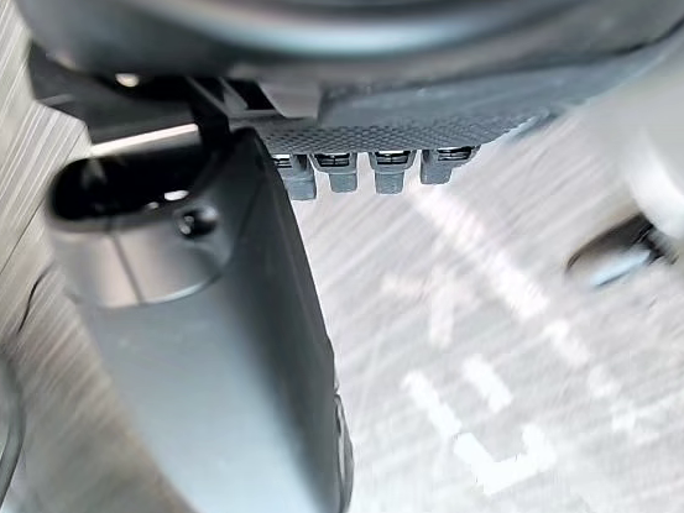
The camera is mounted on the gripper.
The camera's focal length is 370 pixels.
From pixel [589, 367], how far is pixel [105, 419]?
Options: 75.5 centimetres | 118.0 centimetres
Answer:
118.0 centimetres
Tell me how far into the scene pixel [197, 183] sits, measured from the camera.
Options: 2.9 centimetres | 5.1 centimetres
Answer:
5.1 centimetres
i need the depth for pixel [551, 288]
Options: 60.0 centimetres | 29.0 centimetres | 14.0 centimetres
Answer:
60.0 centimetres
